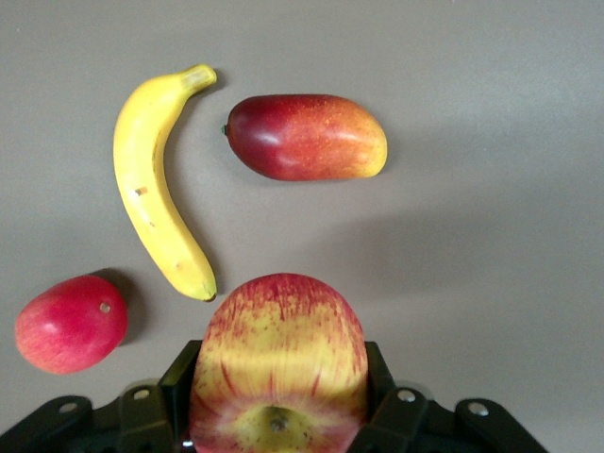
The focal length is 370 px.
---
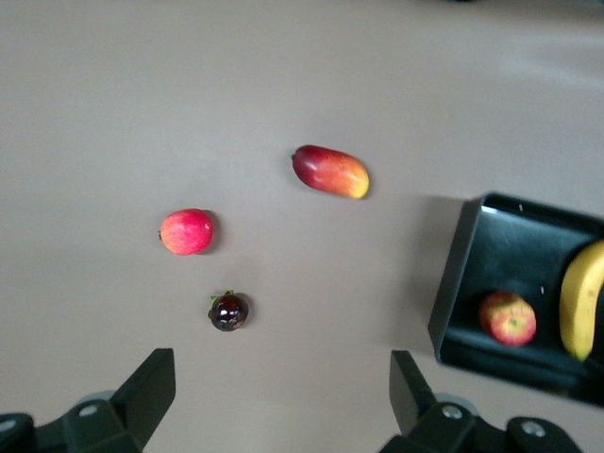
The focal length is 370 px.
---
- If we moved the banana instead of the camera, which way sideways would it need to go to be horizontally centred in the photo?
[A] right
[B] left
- [B]
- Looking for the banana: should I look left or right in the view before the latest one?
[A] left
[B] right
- [A]
